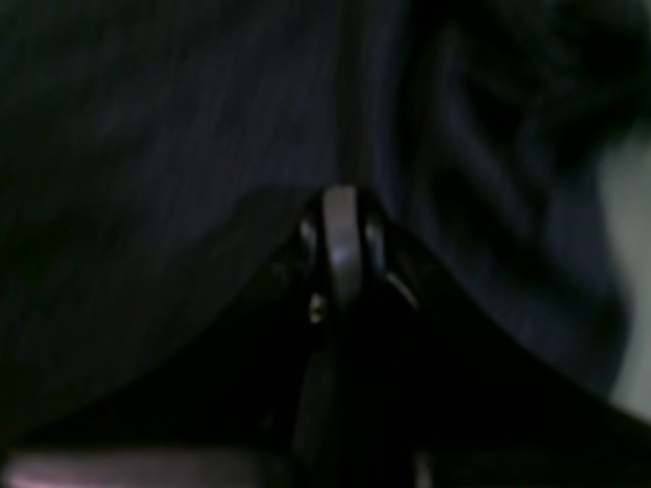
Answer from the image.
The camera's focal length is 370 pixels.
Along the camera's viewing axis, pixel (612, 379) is 11 centimetres out.
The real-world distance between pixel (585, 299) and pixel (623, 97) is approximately 7 centimetres.
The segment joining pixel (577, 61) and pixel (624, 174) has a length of 4 centimetres.
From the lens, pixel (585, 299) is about 11 centimetres away.
